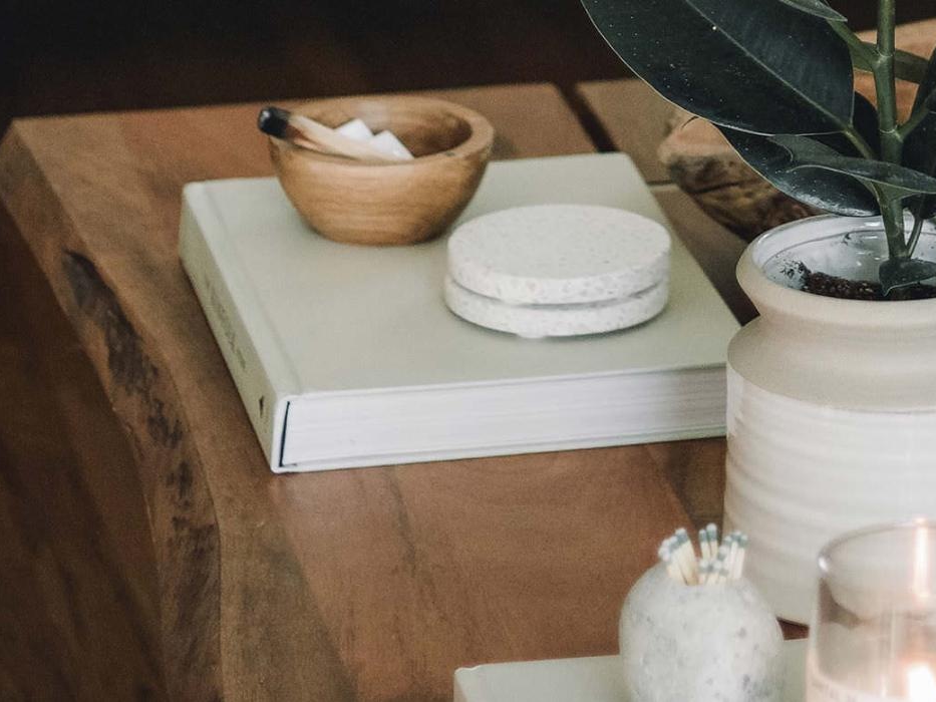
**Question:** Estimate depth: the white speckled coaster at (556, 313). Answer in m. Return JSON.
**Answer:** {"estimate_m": 1.38}

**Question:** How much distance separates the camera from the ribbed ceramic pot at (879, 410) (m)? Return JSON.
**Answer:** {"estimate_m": 1.16}

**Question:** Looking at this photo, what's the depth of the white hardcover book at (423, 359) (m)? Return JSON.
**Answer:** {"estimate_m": 1.35}

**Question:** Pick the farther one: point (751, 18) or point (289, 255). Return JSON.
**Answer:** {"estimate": "point (289, 255)"}

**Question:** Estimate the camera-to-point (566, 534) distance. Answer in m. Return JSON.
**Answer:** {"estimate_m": 1.28}

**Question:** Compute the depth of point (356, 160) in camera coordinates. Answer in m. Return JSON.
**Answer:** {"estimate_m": 1.45}

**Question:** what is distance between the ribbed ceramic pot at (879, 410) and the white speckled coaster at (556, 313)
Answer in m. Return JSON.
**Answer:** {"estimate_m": 0.27}

